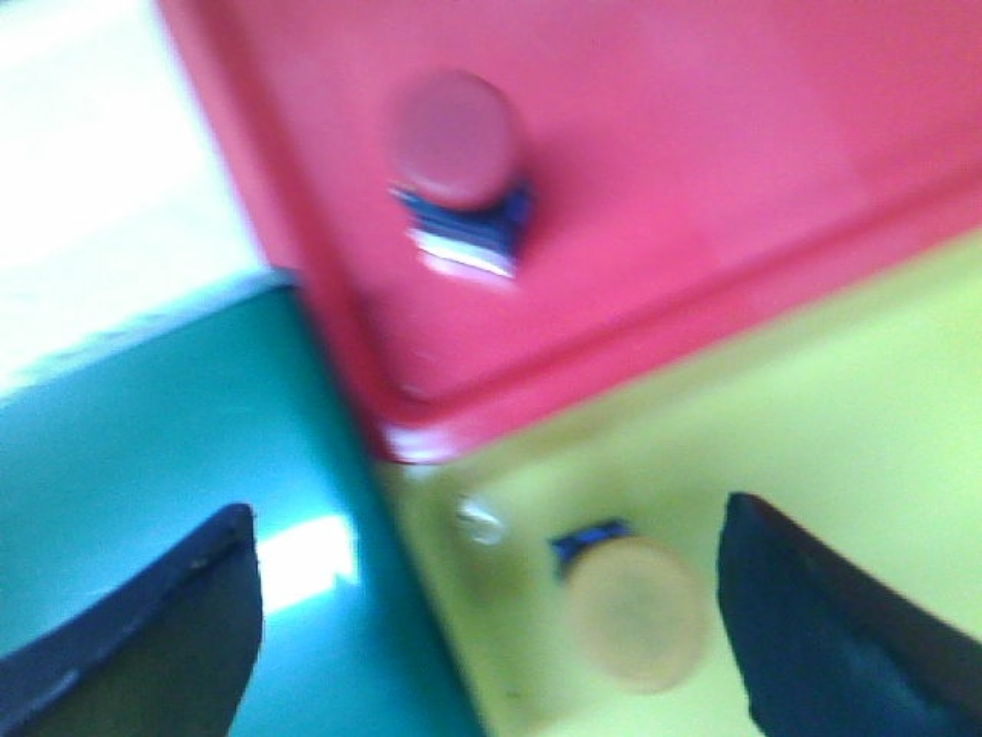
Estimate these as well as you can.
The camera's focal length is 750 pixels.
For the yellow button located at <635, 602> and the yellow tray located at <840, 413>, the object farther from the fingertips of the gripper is the yellow tray.
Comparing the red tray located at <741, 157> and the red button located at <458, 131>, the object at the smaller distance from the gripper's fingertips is the red button.
